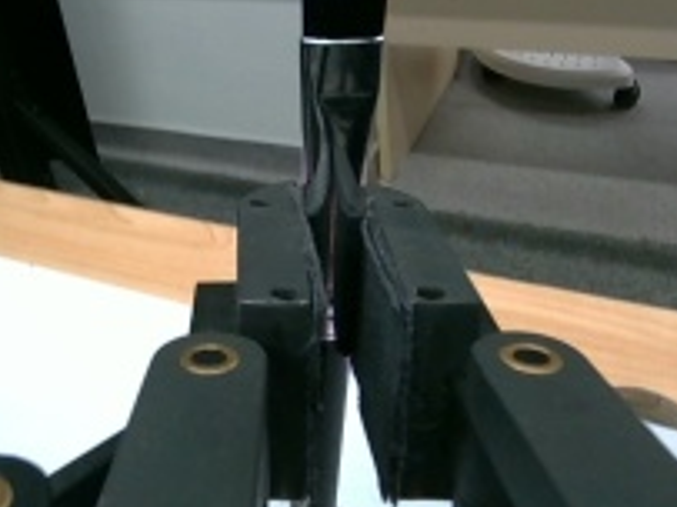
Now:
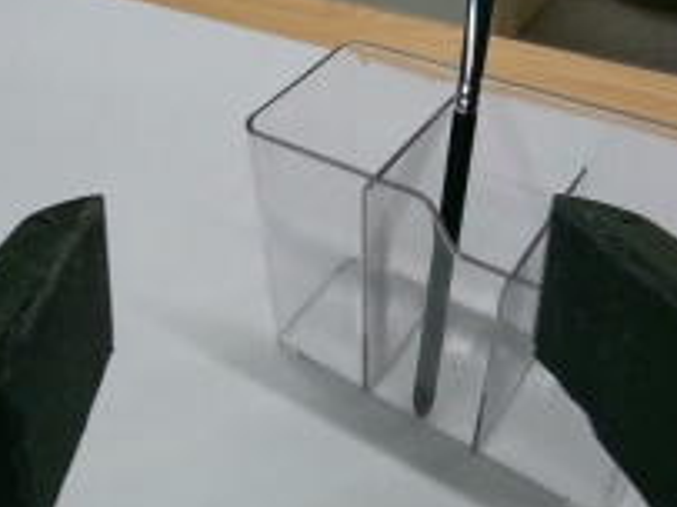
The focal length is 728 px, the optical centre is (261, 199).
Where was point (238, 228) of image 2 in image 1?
out of view
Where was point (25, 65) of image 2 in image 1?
out of view
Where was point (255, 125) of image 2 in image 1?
out of view
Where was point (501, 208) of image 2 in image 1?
out of view
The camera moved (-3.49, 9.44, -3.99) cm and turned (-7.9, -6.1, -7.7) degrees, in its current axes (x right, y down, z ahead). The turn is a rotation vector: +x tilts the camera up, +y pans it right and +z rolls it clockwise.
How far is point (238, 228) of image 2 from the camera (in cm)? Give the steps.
Match in image 1: out of view, so can't triangulate
Depth by eye: about 33.0 cm
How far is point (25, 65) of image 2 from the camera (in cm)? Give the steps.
Match in image 1: out of view, so can't triangulate
Depth by eye: about 47.2 cm
